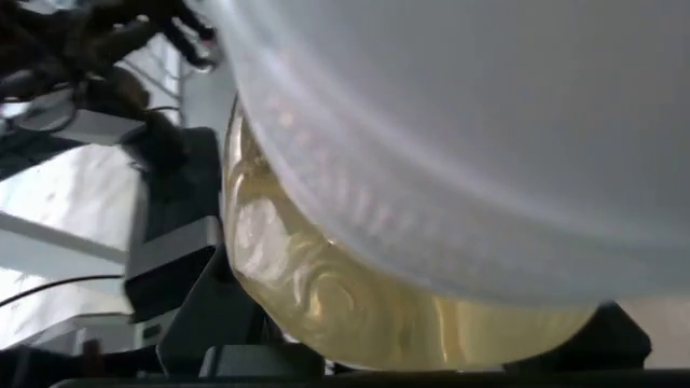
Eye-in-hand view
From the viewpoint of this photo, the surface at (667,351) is 29.3 cm away.
